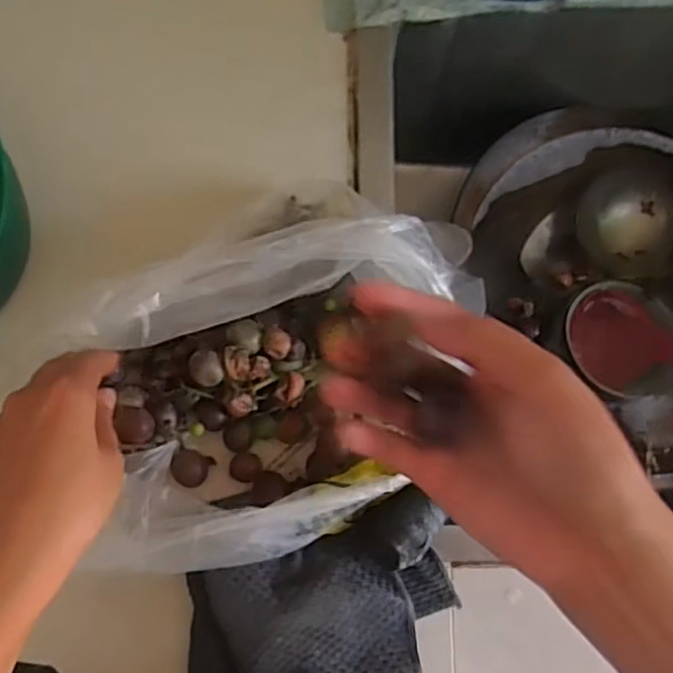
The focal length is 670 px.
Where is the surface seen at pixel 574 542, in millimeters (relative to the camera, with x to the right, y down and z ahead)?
(82, 73, 234)

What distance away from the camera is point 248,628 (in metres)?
0.381

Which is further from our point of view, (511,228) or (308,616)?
(511,228)

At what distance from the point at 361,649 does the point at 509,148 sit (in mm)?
437

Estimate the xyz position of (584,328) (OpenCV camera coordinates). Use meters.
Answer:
(0.219, -0.001, 0.636)

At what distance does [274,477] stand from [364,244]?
0.147m

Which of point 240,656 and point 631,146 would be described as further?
point 631,146

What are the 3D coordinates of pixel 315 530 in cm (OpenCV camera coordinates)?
(-1.3, 11.7, 38.8)

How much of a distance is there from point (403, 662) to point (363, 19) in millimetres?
428

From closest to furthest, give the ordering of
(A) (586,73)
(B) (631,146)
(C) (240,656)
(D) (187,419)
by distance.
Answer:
(C) (240,656) → (D) (187,419) → (B) (631,146) → (A) (586,73)

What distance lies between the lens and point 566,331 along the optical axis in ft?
1.998

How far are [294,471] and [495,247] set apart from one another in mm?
329

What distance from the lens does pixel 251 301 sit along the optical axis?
0.385 metres

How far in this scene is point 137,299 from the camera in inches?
14.92

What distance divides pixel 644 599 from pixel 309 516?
0.195 metres

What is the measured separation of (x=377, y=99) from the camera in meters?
0.491

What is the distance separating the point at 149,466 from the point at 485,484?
0.756 ft

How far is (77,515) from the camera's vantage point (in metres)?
0.281

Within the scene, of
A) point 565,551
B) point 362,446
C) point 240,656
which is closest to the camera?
point 565,551

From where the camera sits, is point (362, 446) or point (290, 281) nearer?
point (362, 446)

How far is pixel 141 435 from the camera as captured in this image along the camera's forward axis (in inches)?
15.98

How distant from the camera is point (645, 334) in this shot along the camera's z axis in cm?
63.7

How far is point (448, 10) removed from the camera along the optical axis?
0.512 meters
